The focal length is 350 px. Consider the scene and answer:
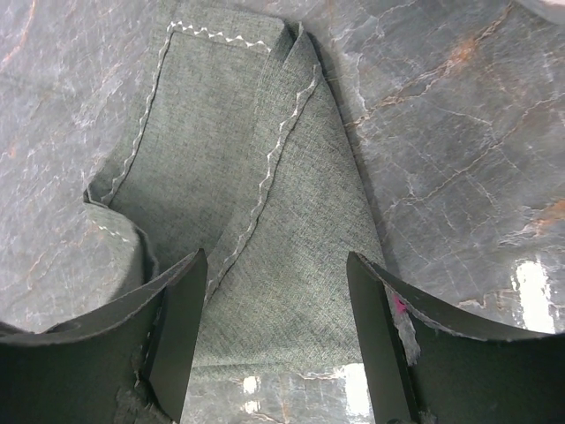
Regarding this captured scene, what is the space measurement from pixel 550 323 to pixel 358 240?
10.2 centimetres

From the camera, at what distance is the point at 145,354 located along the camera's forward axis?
83 mm

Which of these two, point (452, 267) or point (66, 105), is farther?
point (66, 105)

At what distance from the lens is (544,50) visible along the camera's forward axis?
175 mm

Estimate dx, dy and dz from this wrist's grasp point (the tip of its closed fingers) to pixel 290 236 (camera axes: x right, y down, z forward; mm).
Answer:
(8, -5, 81)

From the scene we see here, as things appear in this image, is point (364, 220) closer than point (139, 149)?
Yes

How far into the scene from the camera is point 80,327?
0.074 meters

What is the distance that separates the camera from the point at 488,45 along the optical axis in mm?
188

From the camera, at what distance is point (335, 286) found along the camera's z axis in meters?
0.214

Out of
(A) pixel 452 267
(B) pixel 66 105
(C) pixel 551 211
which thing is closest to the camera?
(C) pixel 551 211

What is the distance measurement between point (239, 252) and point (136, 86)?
0.213 m

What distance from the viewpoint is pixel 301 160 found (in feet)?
0.720

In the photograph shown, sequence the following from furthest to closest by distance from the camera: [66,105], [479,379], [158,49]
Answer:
[66,105] → [158,49] → [479,379]

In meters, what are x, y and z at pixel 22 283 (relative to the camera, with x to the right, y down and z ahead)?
(-0.352, 0.096, 0.465)

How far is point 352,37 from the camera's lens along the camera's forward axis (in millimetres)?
229

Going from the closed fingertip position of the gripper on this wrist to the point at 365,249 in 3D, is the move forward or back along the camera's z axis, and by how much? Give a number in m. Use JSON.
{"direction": "forward", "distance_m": 0.057}

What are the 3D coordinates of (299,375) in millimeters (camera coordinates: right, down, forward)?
(13, 115, 241)

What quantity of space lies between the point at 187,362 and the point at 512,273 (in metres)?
0.166

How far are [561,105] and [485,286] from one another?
0.099 m

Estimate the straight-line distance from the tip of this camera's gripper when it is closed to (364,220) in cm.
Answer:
8.1

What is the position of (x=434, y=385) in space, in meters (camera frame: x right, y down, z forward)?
(0.031, 0.034, 0.068)

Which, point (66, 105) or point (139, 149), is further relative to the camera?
point (66, 105)

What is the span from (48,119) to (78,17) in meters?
0.132

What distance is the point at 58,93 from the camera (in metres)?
0.432

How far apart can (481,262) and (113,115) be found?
36.6 centimetres

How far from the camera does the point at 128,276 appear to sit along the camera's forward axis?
1.105ft

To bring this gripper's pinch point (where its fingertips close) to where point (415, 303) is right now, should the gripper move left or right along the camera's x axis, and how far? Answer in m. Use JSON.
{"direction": "right", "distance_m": 0.037}
